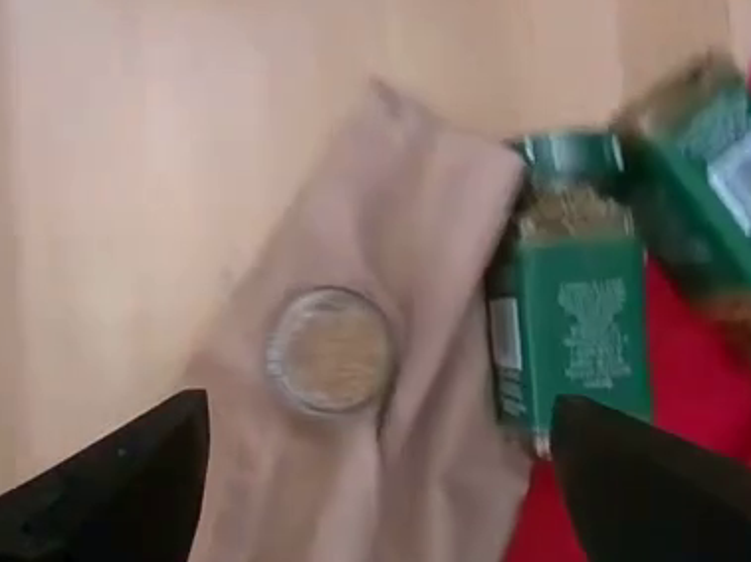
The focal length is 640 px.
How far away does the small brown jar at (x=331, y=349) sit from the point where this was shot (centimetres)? ~22.8 centimetres
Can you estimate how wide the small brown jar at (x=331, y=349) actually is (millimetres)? ~44 millimetres
